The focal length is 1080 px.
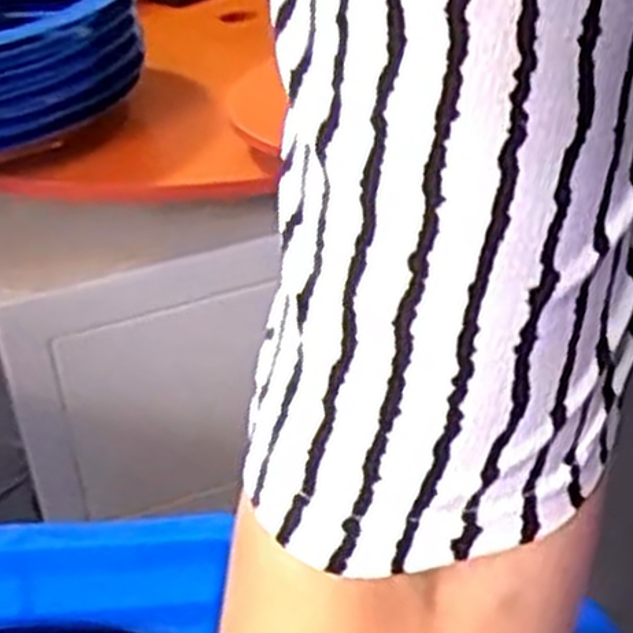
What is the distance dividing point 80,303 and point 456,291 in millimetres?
750

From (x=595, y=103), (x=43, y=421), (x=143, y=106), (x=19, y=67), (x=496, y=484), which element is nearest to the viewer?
(x=595, y=103)

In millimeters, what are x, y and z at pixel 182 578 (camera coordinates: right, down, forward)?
(-74, 146, 599)

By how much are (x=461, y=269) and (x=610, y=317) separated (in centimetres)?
4.4

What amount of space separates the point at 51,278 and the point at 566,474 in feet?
2.42

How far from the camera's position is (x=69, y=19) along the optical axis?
2.893 feet

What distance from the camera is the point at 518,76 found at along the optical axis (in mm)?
198

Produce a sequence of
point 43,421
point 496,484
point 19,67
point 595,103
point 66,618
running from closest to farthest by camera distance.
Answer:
point 595,103 < point 496,484 < point 66,618 < point 19,67 < point 43,421

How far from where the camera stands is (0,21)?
846 mm

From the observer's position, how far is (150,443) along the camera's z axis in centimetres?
99.4

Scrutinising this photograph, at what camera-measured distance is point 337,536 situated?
23.4 centimetres

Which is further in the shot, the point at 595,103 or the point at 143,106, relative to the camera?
the point at 143,106

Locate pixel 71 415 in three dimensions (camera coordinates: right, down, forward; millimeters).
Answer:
(-219, 89, 955)

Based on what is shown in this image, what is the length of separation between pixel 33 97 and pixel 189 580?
1.447 ft

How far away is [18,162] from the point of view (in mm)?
875

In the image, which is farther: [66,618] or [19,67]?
[19,67]

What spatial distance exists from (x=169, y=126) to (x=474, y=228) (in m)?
1.01

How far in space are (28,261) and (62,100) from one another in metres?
0.14

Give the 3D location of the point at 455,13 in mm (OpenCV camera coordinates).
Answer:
(25, -55, 195)

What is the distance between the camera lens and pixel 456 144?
20.2cm

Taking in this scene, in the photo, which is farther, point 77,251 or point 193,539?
point 77,251

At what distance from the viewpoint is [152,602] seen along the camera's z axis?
60.0cm

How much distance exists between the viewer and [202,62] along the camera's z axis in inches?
49.00
